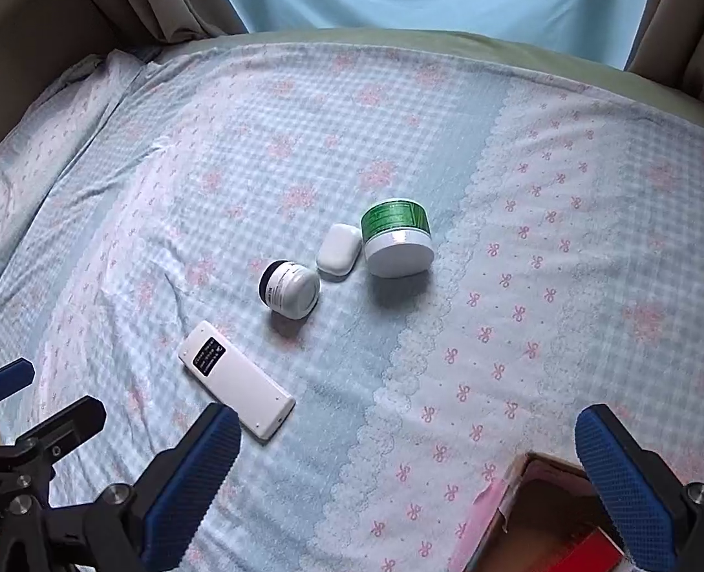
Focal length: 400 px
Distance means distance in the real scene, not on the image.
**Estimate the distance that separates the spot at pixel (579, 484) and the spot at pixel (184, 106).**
Approximately 844 mm.

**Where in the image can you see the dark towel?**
No dark towel visible.

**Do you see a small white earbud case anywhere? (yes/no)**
Yes.

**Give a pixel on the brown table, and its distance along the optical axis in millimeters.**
Can't see any brown table.

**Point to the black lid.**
(268, 282)

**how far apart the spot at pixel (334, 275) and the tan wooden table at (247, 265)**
Not in this picture.

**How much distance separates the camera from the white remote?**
Approximately 410 mm.

